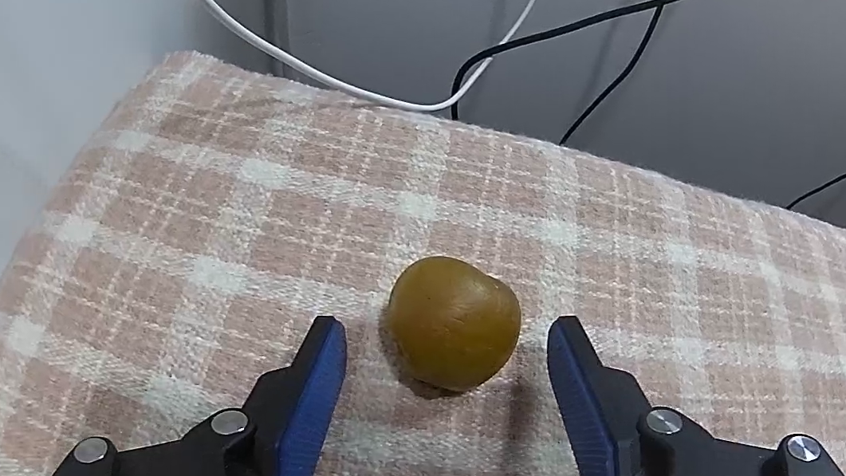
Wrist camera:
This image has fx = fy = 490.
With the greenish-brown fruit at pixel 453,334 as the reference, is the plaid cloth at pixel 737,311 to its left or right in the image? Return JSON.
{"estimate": "right"}
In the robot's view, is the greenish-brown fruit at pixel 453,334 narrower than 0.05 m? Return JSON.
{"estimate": true}
